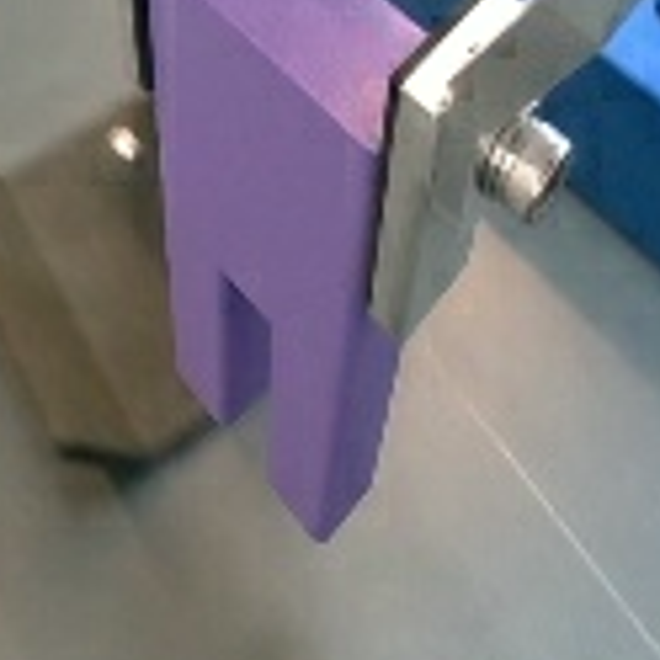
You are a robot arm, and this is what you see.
Distance of point [630, 534] from the lens? Use a full sentence. The scene depth at point [630, 534] is 0.273 metres.
For this image, determine the depth of point [114, 29]. Use a full sentence. The z-distance from the camera to point [114, 29] is 0.376 metres.
checking depth order, point [502, 178] or point [55, 98] nearer the camera? Use a full sentence. In the comparison between point [502, 178] and point [55, 98], the closer to the camera is point [502, 178].
